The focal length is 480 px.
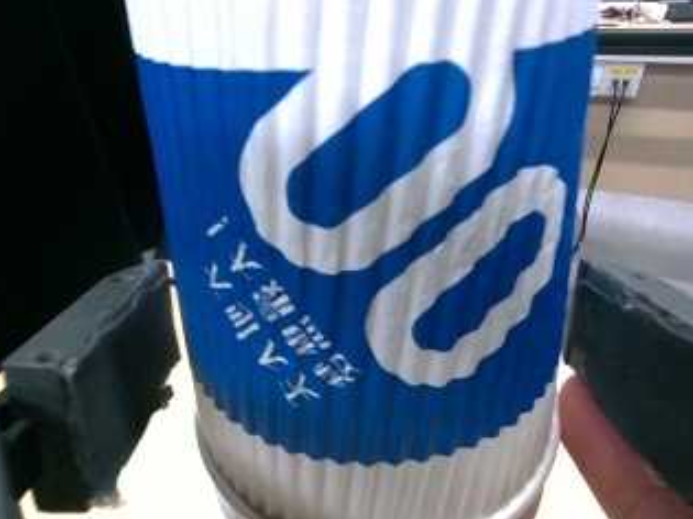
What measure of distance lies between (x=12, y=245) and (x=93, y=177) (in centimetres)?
24.6

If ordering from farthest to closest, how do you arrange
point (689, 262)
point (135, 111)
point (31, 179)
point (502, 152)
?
point (689, 262), point (135, 111), point (31, 179), point (502, 152)

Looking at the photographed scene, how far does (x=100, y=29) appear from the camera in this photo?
3.501 feet

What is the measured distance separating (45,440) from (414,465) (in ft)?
0.168

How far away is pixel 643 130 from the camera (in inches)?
49.08

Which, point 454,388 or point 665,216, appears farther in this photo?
point 665,216

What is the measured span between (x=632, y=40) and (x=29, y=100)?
1200 millimetres

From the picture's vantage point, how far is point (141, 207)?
50.51 inches

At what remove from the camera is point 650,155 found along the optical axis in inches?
49.98

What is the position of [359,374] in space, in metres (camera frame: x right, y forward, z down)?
(0.001, 0.054, 0.013)

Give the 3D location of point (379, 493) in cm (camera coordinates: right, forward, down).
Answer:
(0.4, 6.2, 3.0)

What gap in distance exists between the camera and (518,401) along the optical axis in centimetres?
6.2

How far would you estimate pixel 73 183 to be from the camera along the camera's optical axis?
3.659 ft

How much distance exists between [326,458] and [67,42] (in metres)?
1.252

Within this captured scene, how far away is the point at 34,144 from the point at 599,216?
6.166 feet

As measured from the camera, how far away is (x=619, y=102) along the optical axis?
4.022 ft

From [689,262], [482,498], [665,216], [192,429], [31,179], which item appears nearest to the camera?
[482,498]

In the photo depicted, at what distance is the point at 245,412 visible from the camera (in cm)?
6.3

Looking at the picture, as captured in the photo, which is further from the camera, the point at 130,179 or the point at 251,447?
the point at 130,179

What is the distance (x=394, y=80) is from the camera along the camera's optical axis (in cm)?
4.1

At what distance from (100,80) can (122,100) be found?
0.067 m

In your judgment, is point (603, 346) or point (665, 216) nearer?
point (603, 346)

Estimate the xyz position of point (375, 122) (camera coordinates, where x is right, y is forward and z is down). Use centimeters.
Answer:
(0.3, 4.3, -1.2)
